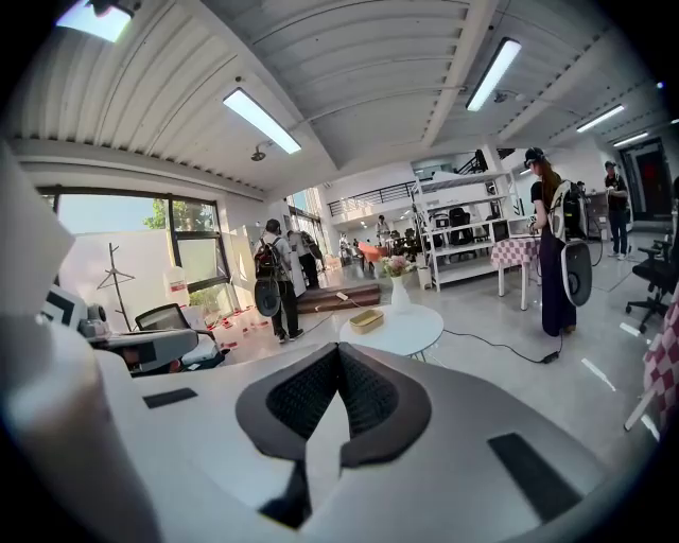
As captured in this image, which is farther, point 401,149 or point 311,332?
point 401,149

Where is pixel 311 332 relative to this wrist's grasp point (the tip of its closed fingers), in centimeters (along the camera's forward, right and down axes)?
(209.1, -43.0, 87.7)

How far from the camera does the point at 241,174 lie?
96.00 inches

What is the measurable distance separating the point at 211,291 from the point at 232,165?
216.3 cm

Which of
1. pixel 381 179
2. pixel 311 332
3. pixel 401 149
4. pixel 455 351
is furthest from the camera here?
pixel 381 179

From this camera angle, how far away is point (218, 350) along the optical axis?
1.133 metres

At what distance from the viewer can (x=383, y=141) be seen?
2.465m

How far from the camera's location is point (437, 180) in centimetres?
219.6

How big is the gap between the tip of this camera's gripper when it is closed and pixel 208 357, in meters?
1.599

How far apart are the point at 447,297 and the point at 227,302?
3803 millimetres

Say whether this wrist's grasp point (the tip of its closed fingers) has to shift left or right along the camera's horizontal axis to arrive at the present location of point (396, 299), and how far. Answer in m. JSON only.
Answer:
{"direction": "right", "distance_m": 0.287}

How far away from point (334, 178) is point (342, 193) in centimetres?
219.9

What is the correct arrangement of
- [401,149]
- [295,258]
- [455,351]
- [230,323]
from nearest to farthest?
[455,351]
[230,323]
[401,149]
[295,258]

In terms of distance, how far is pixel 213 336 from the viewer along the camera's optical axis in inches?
44.67

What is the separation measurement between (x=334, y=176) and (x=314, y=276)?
245.3 centimetres

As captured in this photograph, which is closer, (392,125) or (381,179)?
(392,125)

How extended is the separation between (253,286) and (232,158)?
6.931ft

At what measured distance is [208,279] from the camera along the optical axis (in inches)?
87.38

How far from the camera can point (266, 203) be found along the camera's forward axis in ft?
11.670

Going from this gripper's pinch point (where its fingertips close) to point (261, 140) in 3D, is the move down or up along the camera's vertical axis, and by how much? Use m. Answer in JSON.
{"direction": "up", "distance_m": 1.869}

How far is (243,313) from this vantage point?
2240 millimetres

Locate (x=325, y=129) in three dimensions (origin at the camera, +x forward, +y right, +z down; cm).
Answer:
(192.1, -24.3, -203.9)

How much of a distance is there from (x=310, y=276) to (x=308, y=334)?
214.1 cm

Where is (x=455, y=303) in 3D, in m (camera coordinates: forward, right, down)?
(1.934, 1.590, 0.499)

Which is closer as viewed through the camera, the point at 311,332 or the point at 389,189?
the point at 311,332

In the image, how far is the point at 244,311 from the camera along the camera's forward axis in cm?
234.9

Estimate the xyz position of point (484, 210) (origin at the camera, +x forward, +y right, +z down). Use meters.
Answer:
(3.816, 4.399, -1.781)
